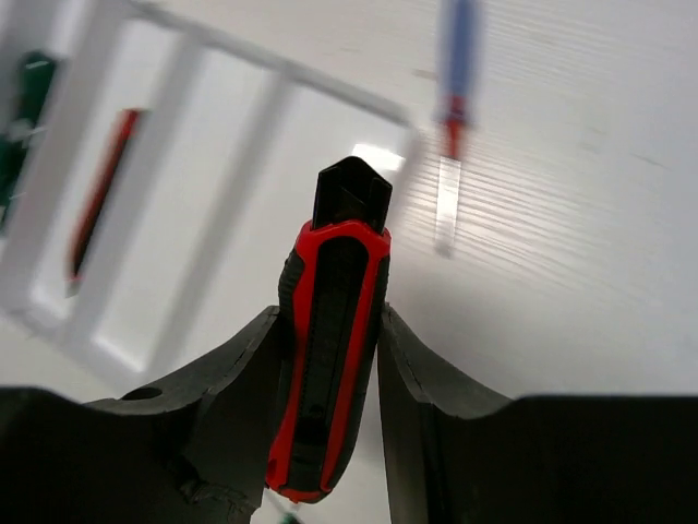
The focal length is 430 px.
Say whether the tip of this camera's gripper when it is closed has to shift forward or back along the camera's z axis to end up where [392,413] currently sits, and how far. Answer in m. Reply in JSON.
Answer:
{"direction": "back", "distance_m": 0.053}

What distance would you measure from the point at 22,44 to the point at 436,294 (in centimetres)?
39.1

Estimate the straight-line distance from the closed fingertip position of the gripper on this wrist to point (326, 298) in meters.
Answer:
0.03

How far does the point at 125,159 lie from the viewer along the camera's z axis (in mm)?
326

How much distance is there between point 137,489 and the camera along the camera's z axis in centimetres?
5.2

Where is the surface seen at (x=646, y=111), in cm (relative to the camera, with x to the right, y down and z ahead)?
(17.0, -9.0, 24.2)

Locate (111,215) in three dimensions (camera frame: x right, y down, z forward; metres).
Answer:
(-0.179, -0.040, 0.320)

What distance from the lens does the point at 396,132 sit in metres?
0.28

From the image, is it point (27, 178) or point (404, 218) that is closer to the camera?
point (404, 218)

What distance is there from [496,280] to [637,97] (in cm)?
13.1

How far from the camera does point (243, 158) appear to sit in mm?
314

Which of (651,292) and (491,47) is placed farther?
(491,47)

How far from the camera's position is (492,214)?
0.878 feet

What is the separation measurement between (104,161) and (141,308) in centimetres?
12.6

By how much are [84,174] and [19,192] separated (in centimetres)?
4.9

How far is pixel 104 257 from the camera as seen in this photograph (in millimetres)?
329

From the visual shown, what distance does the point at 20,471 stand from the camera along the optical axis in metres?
0.03

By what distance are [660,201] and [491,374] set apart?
0.459 ft

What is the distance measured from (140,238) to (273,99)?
0.503 feet

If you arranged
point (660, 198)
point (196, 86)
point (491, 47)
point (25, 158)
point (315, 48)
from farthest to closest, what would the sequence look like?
1. point (25, 158)
2. point (196, 86)
3. point (315, 48)
4. point (491, 47)
5. point (660, 198)

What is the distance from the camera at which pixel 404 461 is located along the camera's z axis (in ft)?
0.25

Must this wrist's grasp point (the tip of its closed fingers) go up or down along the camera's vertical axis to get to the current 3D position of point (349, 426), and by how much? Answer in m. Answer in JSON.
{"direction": "down", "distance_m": 0.035}

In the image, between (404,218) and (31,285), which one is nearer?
(404,218)

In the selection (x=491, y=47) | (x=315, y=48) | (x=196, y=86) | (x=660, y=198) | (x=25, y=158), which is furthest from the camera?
(x=25, y=158)

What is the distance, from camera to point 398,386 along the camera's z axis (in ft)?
0.28

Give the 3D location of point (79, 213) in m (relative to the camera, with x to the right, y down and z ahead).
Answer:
(-0.229, -0.047, 0.358)

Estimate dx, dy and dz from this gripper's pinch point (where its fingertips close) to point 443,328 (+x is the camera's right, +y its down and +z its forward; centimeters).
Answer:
(6.7, 2.2, 12.8)
